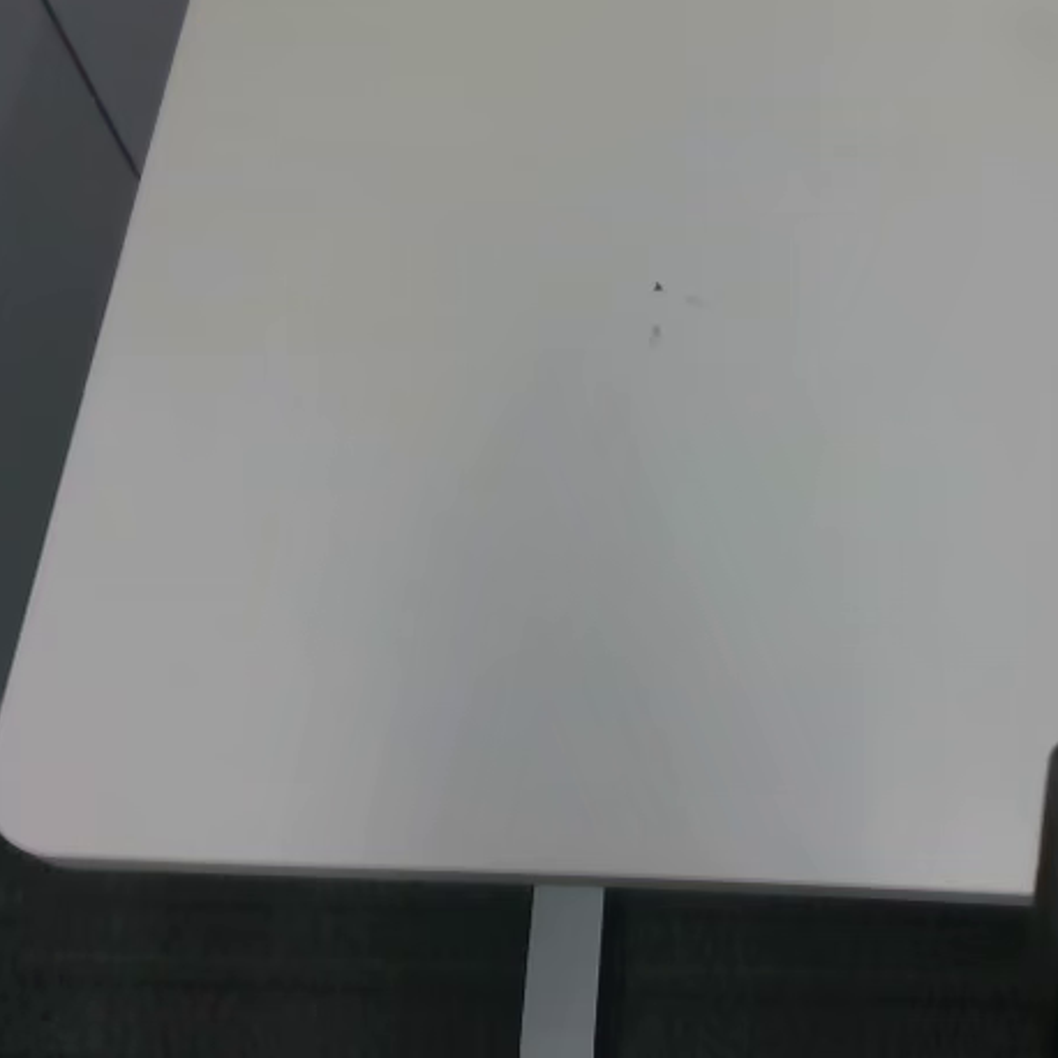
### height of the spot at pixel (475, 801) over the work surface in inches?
0.0 inches

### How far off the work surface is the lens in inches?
18.2 inches

